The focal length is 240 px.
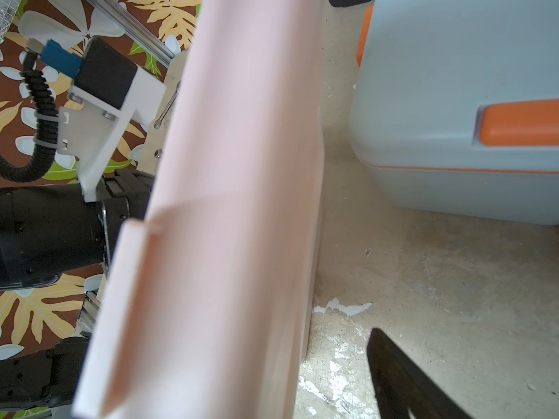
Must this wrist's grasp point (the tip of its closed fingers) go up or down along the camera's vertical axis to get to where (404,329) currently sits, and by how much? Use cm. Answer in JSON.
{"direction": "down", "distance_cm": 6.4}

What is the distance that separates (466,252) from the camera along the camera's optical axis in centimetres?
23.8

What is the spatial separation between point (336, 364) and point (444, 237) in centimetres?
17.4

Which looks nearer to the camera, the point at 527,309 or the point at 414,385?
the point at 414,385

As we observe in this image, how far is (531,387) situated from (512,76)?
22.4cm

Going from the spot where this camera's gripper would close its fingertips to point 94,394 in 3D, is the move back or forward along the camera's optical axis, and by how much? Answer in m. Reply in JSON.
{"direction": "back", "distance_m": 0.043}

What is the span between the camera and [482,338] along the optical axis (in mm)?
217

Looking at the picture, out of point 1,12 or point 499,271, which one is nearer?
point 499,271

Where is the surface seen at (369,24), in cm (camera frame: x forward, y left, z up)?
(19.1, -7.1, 13.8)

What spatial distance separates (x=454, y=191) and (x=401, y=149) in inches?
2.94

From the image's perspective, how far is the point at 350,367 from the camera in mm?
265

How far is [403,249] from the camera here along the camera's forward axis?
10.47 inches

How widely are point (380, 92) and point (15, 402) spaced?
54.6 centimetres

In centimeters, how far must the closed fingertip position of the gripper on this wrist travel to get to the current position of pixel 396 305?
21.0

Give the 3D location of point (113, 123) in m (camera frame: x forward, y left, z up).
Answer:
(0.151, 0.111, 0.053)

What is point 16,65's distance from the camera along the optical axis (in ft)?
1.667

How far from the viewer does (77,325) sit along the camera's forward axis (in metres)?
0.634

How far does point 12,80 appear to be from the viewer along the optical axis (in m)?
0.504

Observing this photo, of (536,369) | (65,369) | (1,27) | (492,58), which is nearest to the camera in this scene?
(492,58)

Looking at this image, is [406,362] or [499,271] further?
[499,271]

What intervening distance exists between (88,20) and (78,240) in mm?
784

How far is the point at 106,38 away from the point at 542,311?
995 millimetres

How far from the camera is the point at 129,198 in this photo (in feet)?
0.489

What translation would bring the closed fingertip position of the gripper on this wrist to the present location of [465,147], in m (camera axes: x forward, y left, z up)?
(0.033, -0.102, 0.081)

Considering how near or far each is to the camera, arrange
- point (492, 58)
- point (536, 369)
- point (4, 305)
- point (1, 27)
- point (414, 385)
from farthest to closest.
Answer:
point (4, 305)
point (1, 27)
point (536, 369)
point (492, 58)
point (414, 385)

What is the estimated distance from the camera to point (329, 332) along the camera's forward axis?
11.20 inches

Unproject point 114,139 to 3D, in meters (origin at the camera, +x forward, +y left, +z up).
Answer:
(0.151, 0.110, 0.043)
